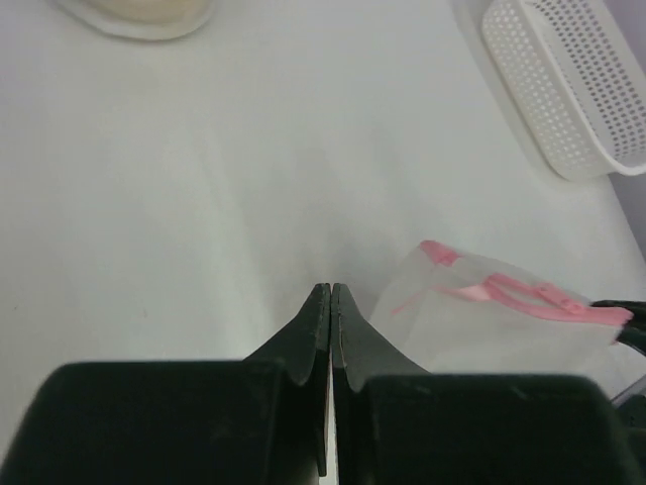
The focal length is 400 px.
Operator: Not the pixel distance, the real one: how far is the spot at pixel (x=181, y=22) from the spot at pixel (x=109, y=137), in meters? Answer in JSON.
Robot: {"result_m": 0.129}
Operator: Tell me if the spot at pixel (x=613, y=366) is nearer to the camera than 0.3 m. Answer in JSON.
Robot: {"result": false}
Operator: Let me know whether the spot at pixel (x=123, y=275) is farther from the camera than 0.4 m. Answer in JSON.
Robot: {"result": false}
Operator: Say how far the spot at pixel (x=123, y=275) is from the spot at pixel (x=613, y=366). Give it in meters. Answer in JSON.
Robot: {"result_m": 0.627}
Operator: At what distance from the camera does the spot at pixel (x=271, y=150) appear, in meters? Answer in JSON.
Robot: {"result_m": 0.402}
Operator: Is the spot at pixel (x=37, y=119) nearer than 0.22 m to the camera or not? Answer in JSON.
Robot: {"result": false}
